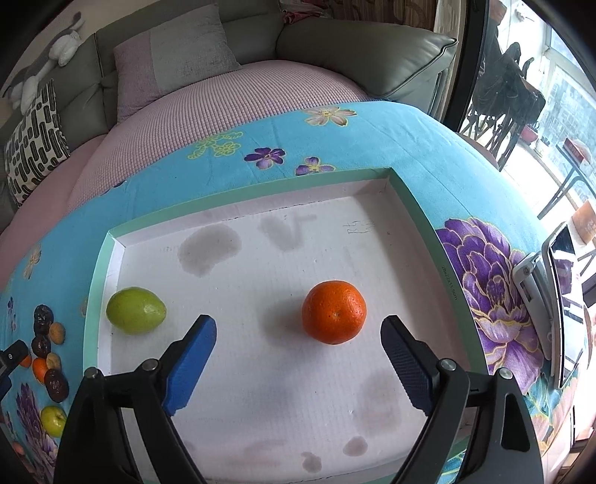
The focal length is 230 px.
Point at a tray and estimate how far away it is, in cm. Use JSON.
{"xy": [260, 194], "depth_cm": 19.1}
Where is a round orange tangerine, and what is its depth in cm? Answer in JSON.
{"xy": [333, 312], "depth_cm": 12.5}
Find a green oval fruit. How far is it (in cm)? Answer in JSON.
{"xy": [135, 309], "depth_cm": 13.2}
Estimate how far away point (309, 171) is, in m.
0.23
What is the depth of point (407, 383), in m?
0.08
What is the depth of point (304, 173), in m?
0.23
